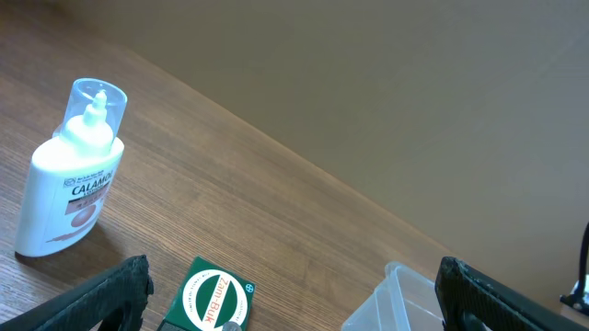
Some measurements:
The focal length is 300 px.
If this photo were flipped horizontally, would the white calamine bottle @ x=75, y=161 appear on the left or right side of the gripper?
right

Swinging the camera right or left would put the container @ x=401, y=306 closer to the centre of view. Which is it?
right

